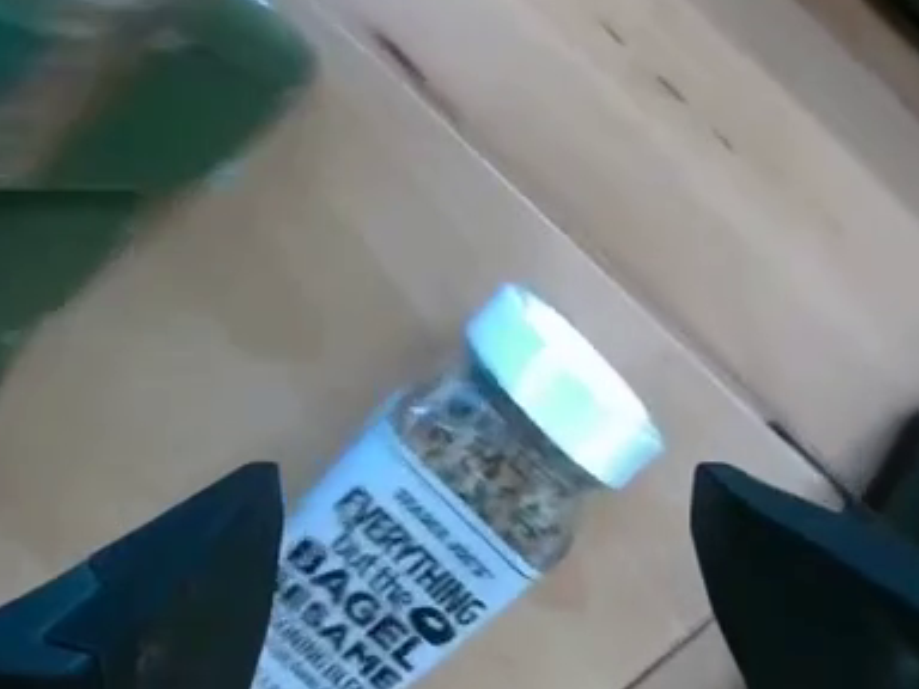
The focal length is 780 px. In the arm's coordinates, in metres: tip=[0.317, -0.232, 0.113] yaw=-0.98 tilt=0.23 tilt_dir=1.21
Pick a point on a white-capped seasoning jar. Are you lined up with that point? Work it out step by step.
White-capped seasoning jar: at (431, 527)
Where the gripper would land: (500, 425)
Gap right in the image ≈ -0.012 m
Gap up in the image ≈ -0.018 m
Image right, in the arm's axes = (cos(yaw), sin(yaw)) = (cos(-0.98), sin(-0.98)) = (0.557, -0.830)
Image up, in the arm's axes = (-sin(yaw), cos(yaw)) = (0.830, 0.557)
Move = gap right × image right + gap up × image up = -0.012 × (0.557, -0.830) + (-0.018) × (0.830, 0.557) = (-0.022, 0.000) m
Goal = tip + move = (0.317, -0.232) + (-0.022, 0.000) = (0.295, -0.232) m
Distance to move = √((-0.022)² + 0.000²) = 0.022 m
Lined up (within 0.02 m)? 0.022 ≥ 0.02, so no
